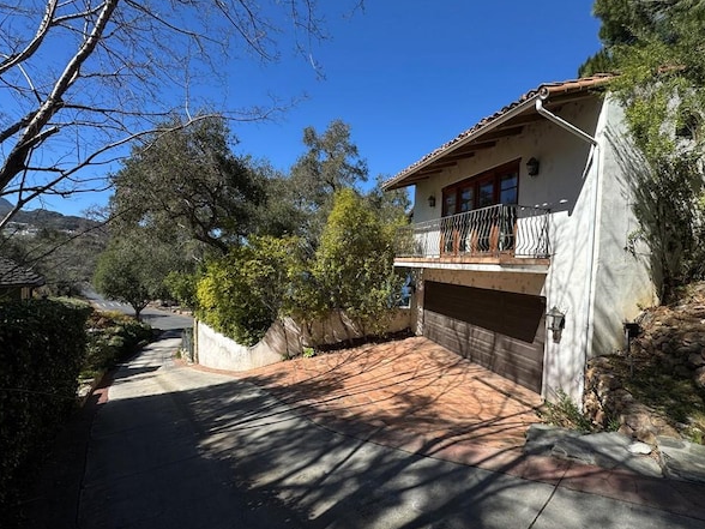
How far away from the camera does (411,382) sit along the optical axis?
8.12 m

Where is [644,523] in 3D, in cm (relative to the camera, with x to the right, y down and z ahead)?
(224, 199, 290)

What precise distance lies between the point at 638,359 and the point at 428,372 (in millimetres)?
4197

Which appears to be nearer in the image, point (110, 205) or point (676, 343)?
point (676, 343)

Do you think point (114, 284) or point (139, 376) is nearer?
point (139, 376)

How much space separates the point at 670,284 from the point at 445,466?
4.80 m

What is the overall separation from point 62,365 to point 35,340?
176cm

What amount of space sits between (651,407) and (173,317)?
54322 millimetres

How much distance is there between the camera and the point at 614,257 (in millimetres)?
5832

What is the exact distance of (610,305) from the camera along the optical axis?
5837mm

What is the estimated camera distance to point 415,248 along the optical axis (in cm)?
1142

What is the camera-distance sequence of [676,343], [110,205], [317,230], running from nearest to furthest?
[676,343]
[110,205]
[317,230]

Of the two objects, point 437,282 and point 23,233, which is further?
point 437,282

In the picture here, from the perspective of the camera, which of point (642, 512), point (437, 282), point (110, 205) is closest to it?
point (642, 512)

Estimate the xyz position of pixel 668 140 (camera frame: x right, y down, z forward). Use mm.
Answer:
(4654, -1820, 5617)

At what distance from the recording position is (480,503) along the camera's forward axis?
3.37 meters

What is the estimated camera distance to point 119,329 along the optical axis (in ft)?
79.8

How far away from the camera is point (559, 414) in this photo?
5.79 meters

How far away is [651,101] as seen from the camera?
18.2 ft

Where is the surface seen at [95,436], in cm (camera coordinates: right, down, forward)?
(-386, 258, 593)

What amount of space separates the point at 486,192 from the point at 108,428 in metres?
8.74

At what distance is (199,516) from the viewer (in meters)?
3.50

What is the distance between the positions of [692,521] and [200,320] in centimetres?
1658
